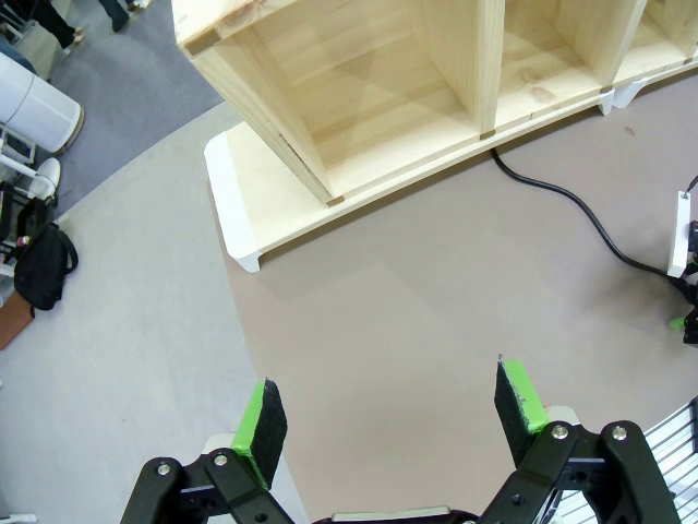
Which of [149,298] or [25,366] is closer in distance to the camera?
[149,298]

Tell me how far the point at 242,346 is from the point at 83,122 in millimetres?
1757

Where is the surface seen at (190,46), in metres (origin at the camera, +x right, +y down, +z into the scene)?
(-0.091, -0.127, 0.189)

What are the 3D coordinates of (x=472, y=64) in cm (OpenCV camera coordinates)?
(11.5, -18.8, 32.1)

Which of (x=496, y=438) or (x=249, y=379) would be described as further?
(x=249, y=379)

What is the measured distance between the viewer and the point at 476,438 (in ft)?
1.348

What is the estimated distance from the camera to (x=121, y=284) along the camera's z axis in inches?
61.22

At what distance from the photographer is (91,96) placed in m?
1.925

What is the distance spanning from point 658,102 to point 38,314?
2.567 meters

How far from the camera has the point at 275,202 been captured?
1.555 feet

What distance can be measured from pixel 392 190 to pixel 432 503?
376 millimetres

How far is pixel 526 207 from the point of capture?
446 mm

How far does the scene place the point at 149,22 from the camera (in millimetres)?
1924

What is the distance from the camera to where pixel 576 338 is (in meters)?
0.403

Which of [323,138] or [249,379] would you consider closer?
[323,138]

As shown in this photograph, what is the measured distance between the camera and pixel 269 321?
1.637 feet

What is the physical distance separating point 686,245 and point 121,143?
217.2 centimetres
